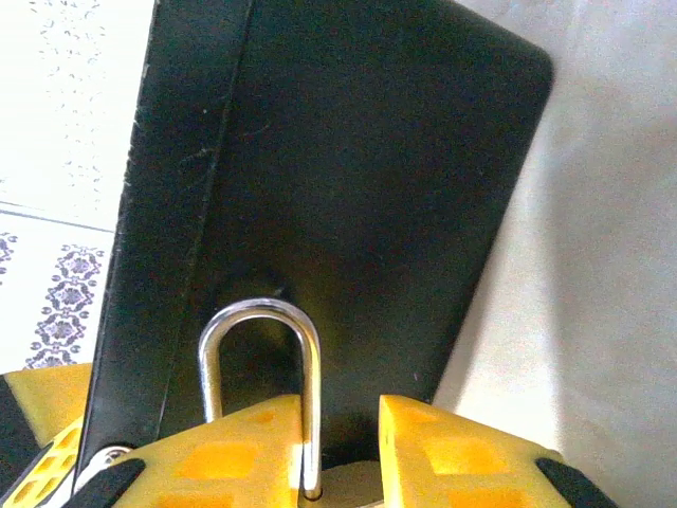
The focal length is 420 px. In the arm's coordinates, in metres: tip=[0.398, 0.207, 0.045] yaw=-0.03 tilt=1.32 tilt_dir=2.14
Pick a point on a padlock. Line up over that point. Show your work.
Padlock: pixel (259, 318)
Spot straight below the gripper: (341, 415)
Error right in the image ~ 0.006 m, after correcting for the viewing angle (in raw pixels, the point is left of the landing spot)
Error up in the image ~ 0.017 m
Image right, in the arm's axes = (cos(yaw), sin(yaw)) = (cos(-0.03), sin(-0.03)) = (1.000, -0.030)
Image up, in the arm's axes = (-sin(yaw), cos(yaw)) = (0.030, 1.000)
Move = error right * image right + error up * image up = 0.006 * (1.000, -0.030) + 0.017 * (0.030, 1.000) = (0.007, 0.017) m
Target = tip + move = (0.398, 0.207) + (0.007, 0.017) = (0.405, 0.224) m
Distance to move = sqrt(0.007**2 + 0.017**2) = 0.018 m
Lined up to begin with (within 0.02 m)? 0.018 < 0.02, so yes
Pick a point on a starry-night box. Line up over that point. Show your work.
Starry-night box: pixel (350, 158)
Spot straight below the gripper: (341, 415)
Error right in the image ~ 0.031 m
Error up in the image ~ 0.045 m
Image right, in the arm's axes = (cos(yaw), sin(yaw)) = (cos(-0.03), sin(-0.03)) = (1.000, -0.030)
Image up, in the arm's axes = (-sin(yaw), cos(yaw)) = (0.030, 1.000)
Move = error right * image right + error up * image up = 0.031 * (1.000, -0.030) + 0.045 * (0.030, 1.000) = (0.032, 0.044) m
Target = tip + move = (0.398, 0.207) + (0.032, 0.044) = (0.430, 0.251) m
Distance to move = sqrt(0.032**2 + 0.044**2) = 0.054 m
Lined up to begin with (within 0.02 m)? 0.054 >= 0.02, so no
